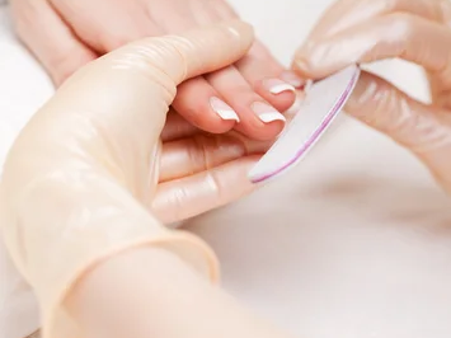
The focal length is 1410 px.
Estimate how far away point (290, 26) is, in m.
0.89
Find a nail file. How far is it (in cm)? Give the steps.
Pixel: (306, 125)
Edge pixels: (258, 182), (356, 66)
Size in the image = √((356 − 258)² + (182 − 66)²) = 152 px
Actual size ≈ 7.3 cm
Depth = focal length × actual size ÷ size in the image = 1410 × 7.3 ÷ 152 = 67.7 cm
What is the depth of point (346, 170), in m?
0.84
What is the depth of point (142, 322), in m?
0.54
